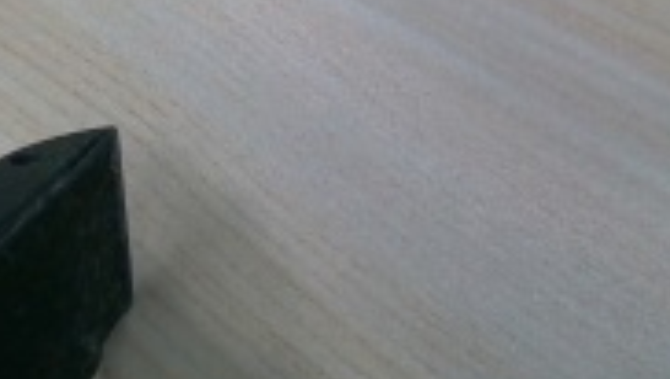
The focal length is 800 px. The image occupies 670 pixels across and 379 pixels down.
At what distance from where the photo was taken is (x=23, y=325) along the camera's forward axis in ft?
0.227

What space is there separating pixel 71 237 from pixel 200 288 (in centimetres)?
3.0

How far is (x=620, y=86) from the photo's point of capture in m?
0.108

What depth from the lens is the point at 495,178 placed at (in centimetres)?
10.5

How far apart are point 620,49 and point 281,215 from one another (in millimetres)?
53

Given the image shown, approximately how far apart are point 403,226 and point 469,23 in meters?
0.032

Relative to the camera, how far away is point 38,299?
0.234 ft

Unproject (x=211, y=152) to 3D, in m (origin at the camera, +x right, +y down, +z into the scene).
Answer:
(-0.016, -0.005, 0.110)

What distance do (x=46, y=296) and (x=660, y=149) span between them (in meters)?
0.077

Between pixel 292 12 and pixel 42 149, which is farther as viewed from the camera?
pixel 292 12

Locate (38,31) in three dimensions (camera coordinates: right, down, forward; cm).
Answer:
(-4.3, -2.3, 12.0)

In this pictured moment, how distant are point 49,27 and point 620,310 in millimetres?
89

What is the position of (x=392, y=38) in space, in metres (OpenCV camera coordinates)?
(0.008, -0.022, 0.114)

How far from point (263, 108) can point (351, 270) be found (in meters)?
0.026

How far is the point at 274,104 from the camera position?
0.112 m

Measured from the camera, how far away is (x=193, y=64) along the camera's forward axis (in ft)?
0.378

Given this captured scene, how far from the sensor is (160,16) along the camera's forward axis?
0.390 feet

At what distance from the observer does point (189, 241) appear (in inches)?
4.16

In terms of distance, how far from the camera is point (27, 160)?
7.8cm
